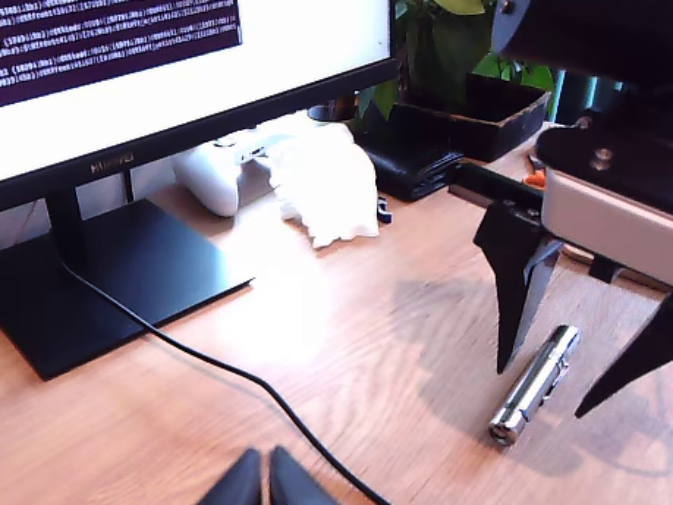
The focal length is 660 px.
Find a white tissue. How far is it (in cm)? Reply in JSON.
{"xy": [321, 173], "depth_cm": 58.2}
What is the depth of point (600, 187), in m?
0.23
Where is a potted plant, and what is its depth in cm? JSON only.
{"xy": [477, 102], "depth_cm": 75.7}
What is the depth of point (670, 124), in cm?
25.7
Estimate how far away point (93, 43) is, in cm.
40.5
